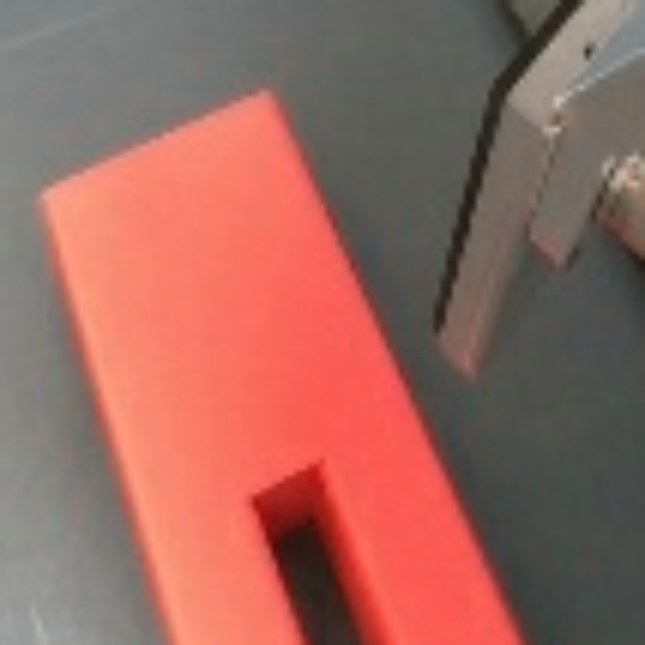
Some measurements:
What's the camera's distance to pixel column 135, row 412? 8.0 inches.
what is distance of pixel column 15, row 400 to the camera 9.0 inches.
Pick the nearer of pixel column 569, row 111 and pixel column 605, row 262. Pixel column 569, row 111.
